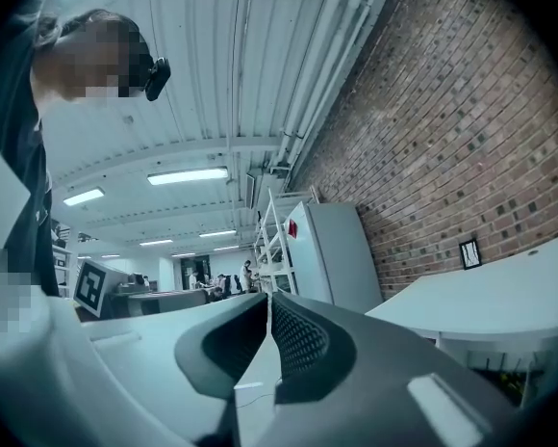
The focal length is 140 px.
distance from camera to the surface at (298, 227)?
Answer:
~1.23 m
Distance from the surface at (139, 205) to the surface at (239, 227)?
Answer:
~2.60 m
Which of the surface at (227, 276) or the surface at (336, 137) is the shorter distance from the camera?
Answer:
the surface at (336, 137)
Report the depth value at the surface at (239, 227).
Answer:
~3.93 m
